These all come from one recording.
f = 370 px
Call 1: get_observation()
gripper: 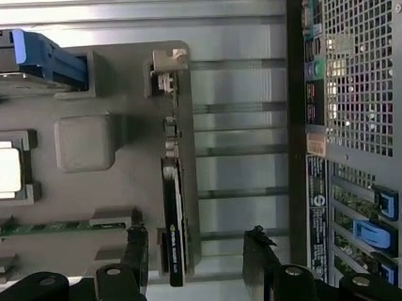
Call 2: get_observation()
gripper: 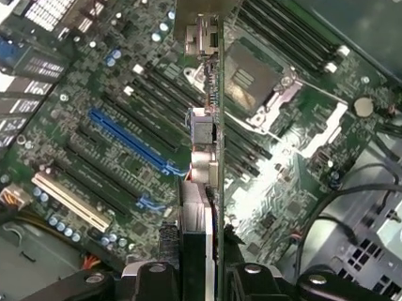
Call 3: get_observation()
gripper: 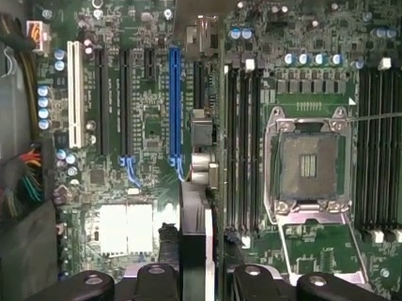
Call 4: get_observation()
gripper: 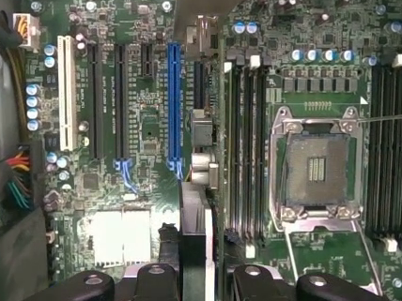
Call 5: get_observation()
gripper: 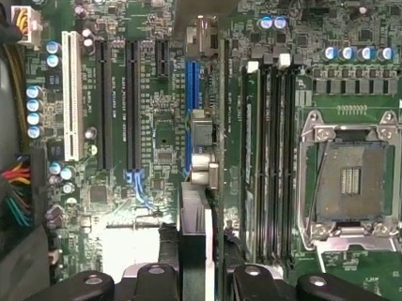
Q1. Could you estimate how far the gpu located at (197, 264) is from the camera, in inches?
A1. Approx. 5.0 inches

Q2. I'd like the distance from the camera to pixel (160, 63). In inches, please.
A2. Approx. 9.6 inches

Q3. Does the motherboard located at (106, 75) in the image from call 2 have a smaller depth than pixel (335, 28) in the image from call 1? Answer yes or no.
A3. No

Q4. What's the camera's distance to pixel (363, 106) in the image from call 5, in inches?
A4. Approx. 10.6 inches

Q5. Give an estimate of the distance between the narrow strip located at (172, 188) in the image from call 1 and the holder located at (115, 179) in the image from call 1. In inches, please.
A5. Approx. 3.6 inches

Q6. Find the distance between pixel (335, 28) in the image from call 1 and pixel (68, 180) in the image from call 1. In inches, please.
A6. Approx. 9.9 inches

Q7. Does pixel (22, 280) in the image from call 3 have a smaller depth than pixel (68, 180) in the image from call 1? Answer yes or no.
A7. Yes

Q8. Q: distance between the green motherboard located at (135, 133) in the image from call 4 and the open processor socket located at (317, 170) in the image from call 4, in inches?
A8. Approx. 5.8 inches

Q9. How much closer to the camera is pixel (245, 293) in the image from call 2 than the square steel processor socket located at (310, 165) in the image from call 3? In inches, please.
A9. 9.1 inches

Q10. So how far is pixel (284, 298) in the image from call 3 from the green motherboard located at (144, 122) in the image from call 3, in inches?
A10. Approx. 9.2 inches

